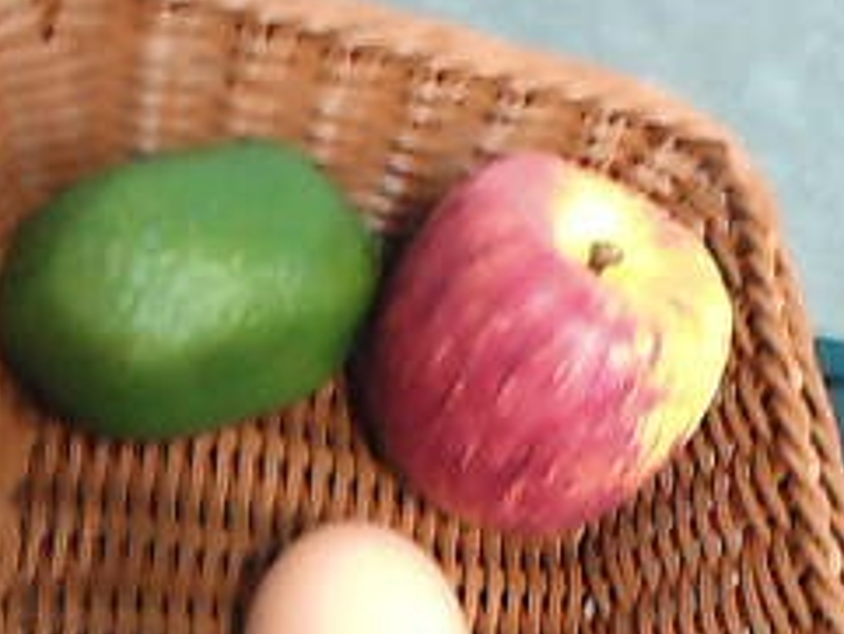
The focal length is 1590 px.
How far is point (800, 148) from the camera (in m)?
0.485
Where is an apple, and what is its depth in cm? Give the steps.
Pixel: (548, 352)
Edges: (441, 502), (643, 199)
Apparent size = √((643 - 441)² + (502 - 199)²) = 364 px
Physical size ≈ 7.5 cm
Distance from the camera = focal length · physical size / apparent size = 1590 · 7.5 / 364 = 32.8 cm
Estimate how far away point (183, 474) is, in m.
0.331
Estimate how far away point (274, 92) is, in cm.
34.4
